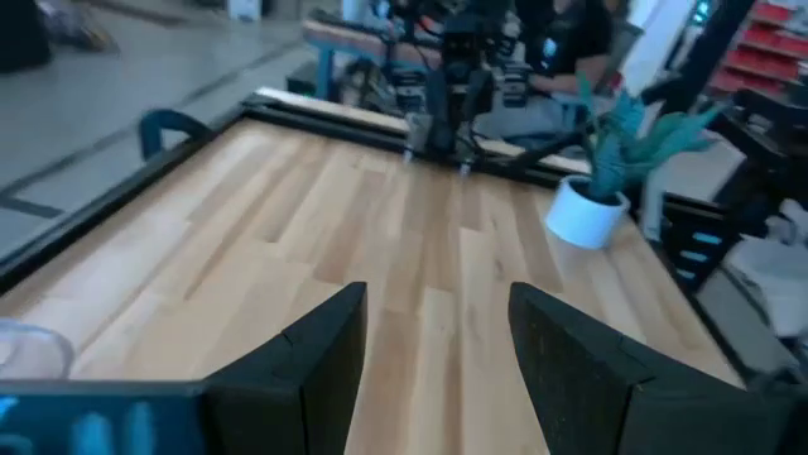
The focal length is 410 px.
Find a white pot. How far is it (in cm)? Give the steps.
Position in the image: (582, 220)
Opposite edges: (555, 198), (615, 228)
Span in the image = sqrt((615 - 555)^2 + (228 - 198)^2) = 67 px
Physical span: about 9.6 cm
Depth = focal length * physical span / span in the image = 410 * 9.6 / 67 = 58.7 cm
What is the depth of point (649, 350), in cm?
7.0
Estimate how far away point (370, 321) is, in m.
0.41
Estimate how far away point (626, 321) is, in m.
0.49
